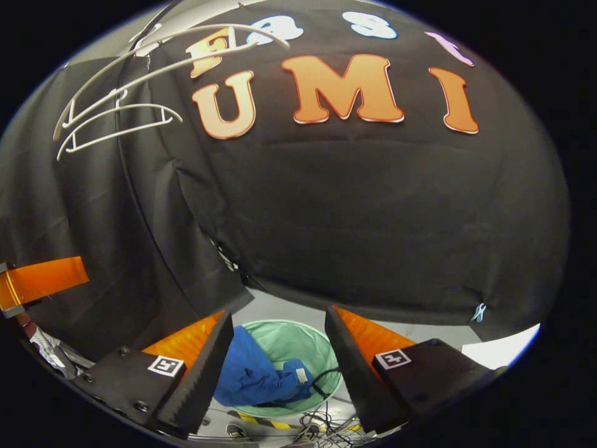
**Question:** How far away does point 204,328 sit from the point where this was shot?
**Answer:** 10.8 cm.

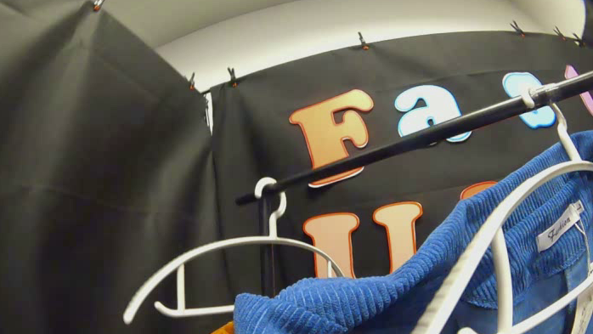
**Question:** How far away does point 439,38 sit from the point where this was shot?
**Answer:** 82.9 cm.

